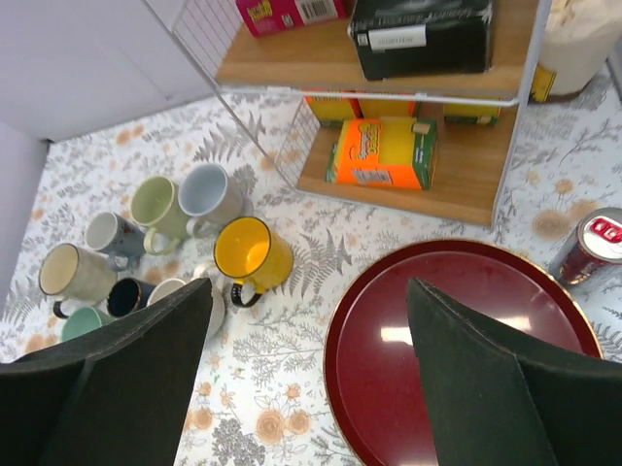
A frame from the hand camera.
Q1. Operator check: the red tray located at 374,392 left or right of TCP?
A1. Going by the photo, right.

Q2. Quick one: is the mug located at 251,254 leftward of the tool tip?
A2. yep

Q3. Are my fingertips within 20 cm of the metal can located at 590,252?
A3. nope

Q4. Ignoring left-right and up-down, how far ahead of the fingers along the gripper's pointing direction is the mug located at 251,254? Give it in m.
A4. Close to 0.272 m.

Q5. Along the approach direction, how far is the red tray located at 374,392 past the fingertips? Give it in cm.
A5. About 7.4 cm, forward only.

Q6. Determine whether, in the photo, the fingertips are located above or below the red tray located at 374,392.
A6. The fingertips appear above the red tray located at 374,392 in the photo.

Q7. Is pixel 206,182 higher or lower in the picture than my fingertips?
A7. Pixel 206,182 is higher in the picture.

